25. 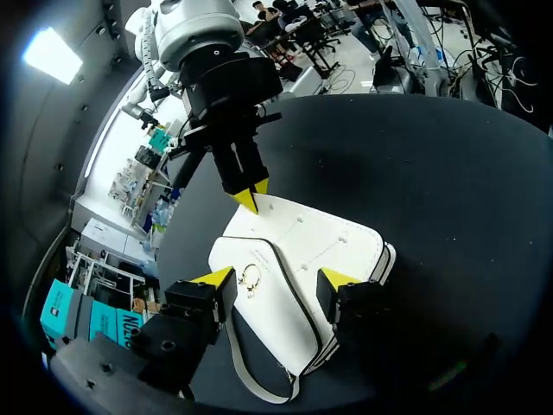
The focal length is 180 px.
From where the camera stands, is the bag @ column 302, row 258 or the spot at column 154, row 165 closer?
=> the bag @ column 302, row 258
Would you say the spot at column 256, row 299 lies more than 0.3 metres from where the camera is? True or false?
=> false
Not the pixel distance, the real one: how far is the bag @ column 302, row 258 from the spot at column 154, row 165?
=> 4.67 metres
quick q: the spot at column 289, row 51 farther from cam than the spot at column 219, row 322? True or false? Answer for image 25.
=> true
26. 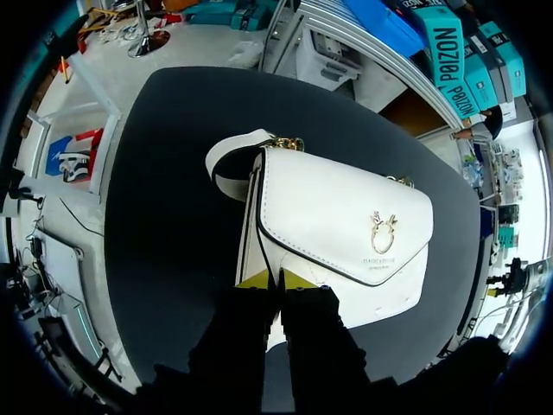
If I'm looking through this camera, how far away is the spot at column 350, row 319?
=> 0.14 metres
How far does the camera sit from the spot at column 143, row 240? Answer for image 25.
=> 3.58 metres
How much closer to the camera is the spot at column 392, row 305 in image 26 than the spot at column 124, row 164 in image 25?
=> 3.14 metres
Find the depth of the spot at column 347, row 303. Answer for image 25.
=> 0.07 metres
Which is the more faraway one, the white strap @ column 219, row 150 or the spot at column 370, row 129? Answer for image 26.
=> the spot at column 370, row 129
